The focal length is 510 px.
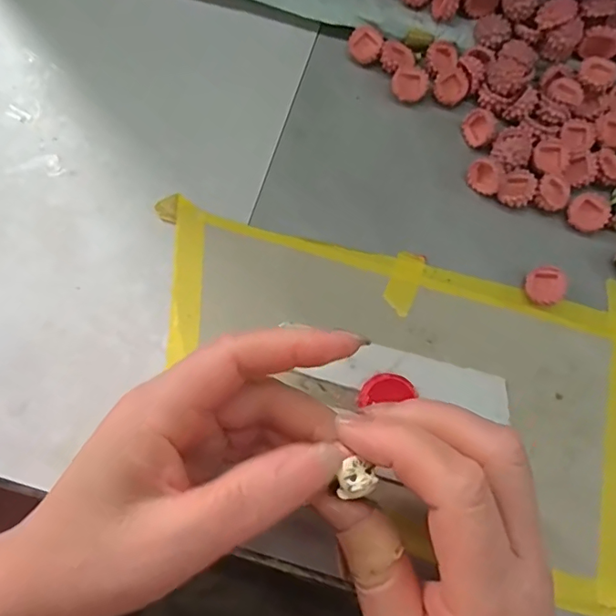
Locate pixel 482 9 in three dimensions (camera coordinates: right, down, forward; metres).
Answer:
(0.100, -0.170, 0.293)

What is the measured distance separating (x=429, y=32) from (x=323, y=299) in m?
0.171

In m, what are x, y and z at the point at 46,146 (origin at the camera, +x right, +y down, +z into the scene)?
(-0.143, -0.088, 0.279)

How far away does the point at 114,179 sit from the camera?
0.277 meters

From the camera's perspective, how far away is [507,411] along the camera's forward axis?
0.244 m

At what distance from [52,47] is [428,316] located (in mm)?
267

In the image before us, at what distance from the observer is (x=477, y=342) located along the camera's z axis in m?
0.252

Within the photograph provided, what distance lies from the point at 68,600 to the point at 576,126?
316 millimetres

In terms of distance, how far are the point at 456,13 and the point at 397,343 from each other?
0.640ft

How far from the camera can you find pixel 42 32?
0.307 meters

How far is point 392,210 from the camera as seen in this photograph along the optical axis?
27.5 centimetres

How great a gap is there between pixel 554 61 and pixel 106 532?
31.9 cm

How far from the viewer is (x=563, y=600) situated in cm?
22.1

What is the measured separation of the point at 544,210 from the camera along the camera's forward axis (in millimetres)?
272

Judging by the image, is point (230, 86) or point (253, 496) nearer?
point (253, 496)

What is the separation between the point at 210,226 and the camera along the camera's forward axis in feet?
0.882

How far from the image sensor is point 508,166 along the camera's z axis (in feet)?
0.895

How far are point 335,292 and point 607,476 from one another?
15.3 cm

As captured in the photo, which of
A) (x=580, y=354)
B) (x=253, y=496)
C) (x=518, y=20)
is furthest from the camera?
(x=518, y=20)

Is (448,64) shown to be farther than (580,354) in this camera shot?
Yes

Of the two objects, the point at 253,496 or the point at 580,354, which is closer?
the point at 253,496

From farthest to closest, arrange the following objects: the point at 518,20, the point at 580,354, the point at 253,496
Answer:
the point at 518,20, the point at 580,354, the point at 253,496

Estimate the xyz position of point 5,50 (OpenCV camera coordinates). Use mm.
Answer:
(-176, -149, 297)
